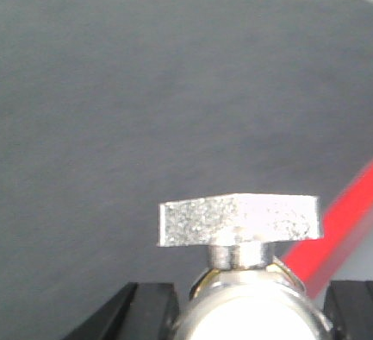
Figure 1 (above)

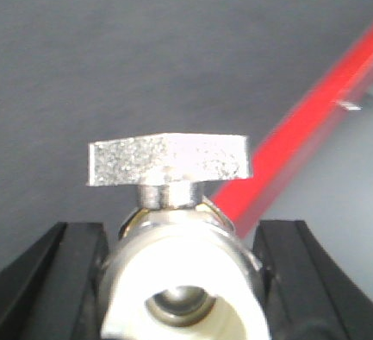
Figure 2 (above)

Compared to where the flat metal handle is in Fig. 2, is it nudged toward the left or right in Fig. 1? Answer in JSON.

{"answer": "right"}

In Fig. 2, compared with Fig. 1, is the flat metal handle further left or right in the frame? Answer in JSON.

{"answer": "left"}

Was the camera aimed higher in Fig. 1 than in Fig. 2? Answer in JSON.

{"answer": "yes"}

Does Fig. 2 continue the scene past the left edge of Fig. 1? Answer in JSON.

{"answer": "no"}

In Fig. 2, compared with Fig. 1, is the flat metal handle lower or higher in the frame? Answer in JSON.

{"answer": "higher"}

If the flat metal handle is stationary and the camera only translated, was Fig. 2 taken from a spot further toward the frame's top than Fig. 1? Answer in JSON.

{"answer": "no"}

